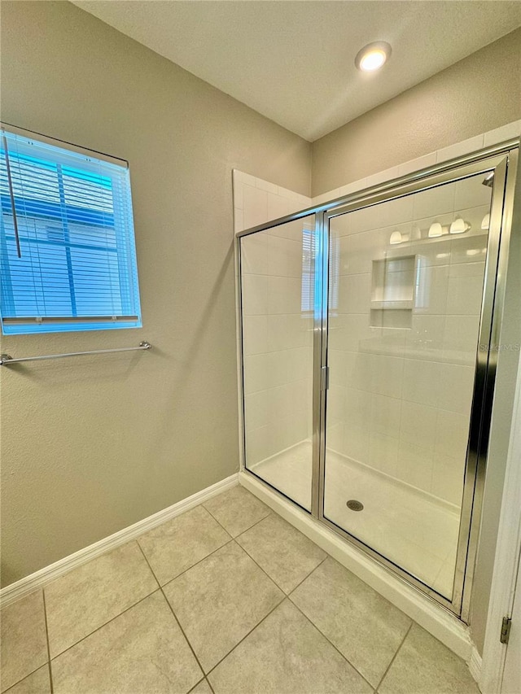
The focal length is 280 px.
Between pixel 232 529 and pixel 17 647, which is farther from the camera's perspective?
pixel 232 529

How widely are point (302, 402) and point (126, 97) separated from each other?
2.24 meters

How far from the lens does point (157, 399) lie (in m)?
1.62

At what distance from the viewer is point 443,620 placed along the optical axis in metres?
1.07

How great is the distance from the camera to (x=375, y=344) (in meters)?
2.02

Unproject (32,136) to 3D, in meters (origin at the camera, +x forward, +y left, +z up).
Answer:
(1.16, 0.96, 0.89)

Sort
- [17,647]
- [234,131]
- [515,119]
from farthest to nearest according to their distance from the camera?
[234,131] > [515,119] > [17,647]

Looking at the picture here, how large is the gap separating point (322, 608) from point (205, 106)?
105 inches

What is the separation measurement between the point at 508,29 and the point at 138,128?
1.83 m

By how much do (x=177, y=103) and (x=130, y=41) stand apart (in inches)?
11.3

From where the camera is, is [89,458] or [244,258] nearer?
[89,458]

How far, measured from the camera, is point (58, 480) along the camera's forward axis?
132 cm

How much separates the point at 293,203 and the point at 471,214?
119cm

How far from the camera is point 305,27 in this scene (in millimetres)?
1296

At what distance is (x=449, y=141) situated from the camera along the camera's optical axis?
1.53 meters

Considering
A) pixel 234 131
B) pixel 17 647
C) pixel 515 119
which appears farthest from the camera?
pixel 234 131

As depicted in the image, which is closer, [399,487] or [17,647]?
[17,647]

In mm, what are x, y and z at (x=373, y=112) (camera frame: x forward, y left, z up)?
(1817, -744, 1547)

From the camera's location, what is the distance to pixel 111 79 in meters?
1.31

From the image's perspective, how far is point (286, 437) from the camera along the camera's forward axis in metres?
2.32

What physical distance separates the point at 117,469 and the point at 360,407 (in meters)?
1.70

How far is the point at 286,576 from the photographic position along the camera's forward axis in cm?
135

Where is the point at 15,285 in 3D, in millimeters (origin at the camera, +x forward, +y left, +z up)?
(1185, 1052, 266)
